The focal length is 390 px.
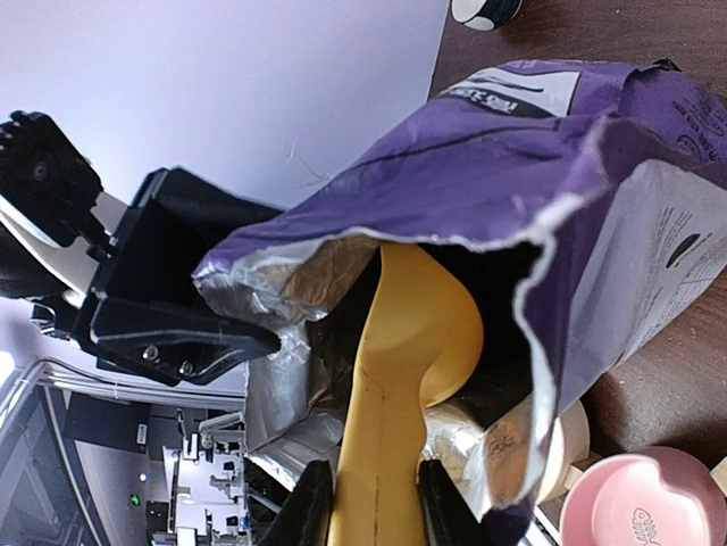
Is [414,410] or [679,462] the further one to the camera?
[679,462]

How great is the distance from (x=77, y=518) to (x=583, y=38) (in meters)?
5.36

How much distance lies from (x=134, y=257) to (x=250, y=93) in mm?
555

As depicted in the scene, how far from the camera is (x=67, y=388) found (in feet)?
2.14

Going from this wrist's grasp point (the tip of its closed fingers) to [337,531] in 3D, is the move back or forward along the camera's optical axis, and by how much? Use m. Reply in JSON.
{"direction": "back", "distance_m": 0.023}

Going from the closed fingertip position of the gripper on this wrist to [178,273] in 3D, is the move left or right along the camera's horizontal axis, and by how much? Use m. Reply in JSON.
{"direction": "left", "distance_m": 0.094}

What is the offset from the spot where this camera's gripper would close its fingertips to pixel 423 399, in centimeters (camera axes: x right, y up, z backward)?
(1.5, 1.4, -2.5)

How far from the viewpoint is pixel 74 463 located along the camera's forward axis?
3.01 meters

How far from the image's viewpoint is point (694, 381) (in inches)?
7.80

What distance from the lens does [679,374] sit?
211 mm

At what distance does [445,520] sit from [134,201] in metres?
0.19

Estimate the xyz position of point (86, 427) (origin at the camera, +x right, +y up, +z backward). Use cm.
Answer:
(-68.4, -38.0, -70.7)

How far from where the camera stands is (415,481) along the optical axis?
0.08m

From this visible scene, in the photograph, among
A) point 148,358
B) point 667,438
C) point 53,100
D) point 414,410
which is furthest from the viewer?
point 53,100

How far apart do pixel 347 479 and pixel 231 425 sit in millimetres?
1449

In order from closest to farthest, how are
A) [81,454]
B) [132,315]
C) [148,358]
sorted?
[132,315] < [148,358] < [81,454]

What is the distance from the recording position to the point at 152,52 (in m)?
0.52

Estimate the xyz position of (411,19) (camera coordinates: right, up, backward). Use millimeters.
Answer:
(83, 485, -639)

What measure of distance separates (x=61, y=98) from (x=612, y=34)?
2.671 feet

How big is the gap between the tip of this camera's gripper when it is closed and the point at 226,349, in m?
0.09

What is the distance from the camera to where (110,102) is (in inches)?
20.64

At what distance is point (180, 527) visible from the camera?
272.6 centimetres

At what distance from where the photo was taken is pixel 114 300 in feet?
0.45

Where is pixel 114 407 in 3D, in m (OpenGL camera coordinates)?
(-0.633, -0.341, -0.772)

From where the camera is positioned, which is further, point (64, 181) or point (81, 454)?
point (81, 454)

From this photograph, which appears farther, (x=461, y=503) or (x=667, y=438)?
(x=667, y=438)

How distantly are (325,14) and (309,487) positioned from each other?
731 millimetres
